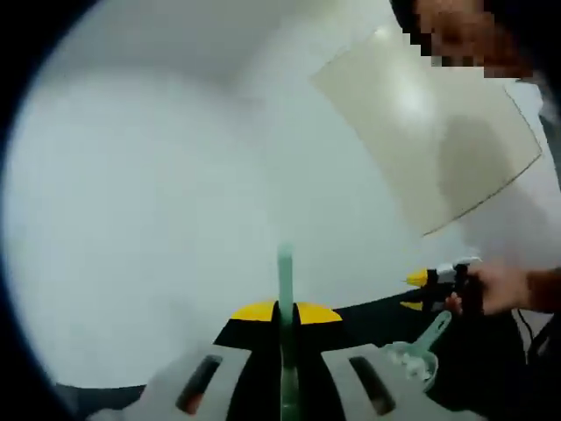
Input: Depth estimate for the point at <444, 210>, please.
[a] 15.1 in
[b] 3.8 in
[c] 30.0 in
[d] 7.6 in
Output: [a]
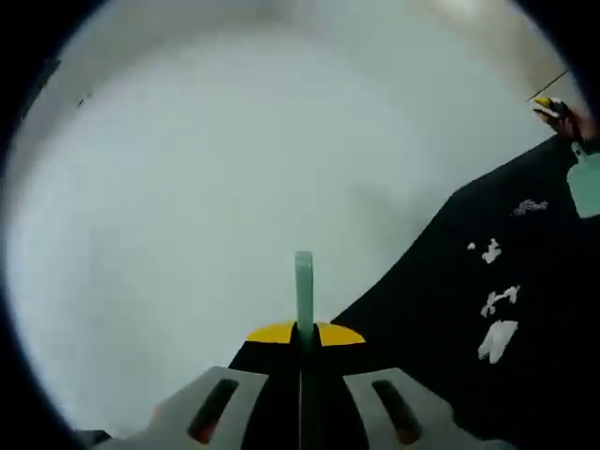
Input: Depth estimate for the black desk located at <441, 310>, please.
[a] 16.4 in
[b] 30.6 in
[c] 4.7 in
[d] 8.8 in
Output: [d]
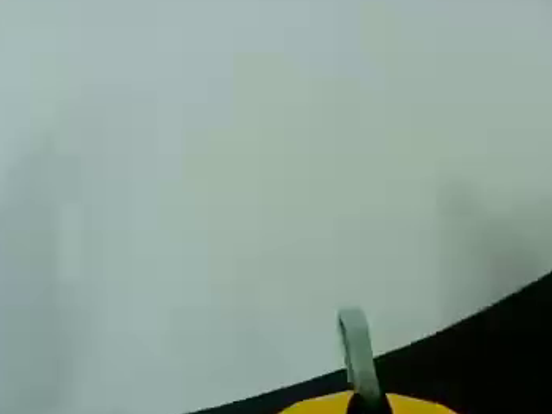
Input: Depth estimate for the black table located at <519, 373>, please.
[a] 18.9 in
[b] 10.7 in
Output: [b]
